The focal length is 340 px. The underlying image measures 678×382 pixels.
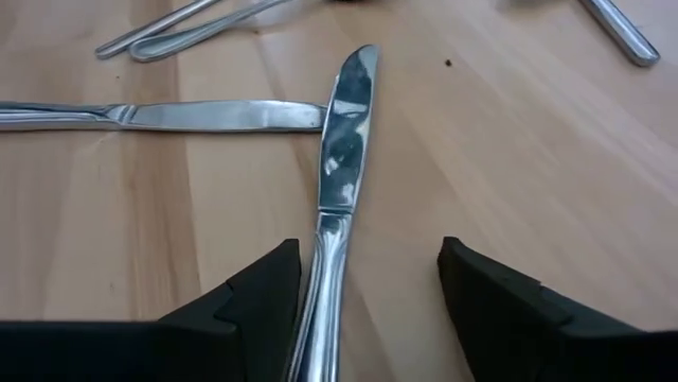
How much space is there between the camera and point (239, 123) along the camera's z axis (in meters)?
0.138

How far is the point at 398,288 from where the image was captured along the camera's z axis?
10.4cm

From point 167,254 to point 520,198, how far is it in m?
0.121

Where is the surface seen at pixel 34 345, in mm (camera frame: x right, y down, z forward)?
(-31, 15, 34)

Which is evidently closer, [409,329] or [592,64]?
[409,329]

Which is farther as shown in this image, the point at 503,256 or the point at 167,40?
the point at 167,40

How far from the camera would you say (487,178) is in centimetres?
12.1

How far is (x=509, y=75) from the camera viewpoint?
5.85 inches

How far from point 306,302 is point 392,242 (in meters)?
0.034

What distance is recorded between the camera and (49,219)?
12.3 cm

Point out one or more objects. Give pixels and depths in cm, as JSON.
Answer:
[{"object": "knife", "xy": [341, 159], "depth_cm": 12.1}]

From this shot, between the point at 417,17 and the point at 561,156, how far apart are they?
0.103 m

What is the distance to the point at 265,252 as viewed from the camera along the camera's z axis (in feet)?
0.372

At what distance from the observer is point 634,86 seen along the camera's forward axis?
0.141m

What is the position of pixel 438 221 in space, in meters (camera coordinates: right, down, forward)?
(0.033, 0.010, 0.114)

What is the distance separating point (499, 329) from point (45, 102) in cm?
19.8

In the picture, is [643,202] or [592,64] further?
[592,64]

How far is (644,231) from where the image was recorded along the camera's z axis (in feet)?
0.340
